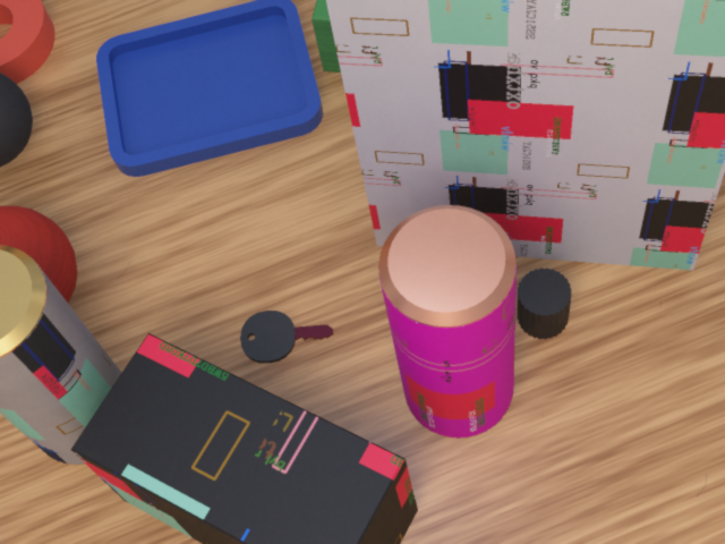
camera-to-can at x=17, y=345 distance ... 44 centimetres
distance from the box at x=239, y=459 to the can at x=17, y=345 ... 10 centimetres
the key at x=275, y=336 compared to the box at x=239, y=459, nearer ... the box
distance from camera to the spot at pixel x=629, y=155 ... 48 centimetres
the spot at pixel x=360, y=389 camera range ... 55 centimetres
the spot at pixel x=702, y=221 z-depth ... 52 centimetres
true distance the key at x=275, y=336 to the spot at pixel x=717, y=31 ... 27 centimetres
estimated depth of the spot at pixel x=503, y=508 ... 52 centimetres
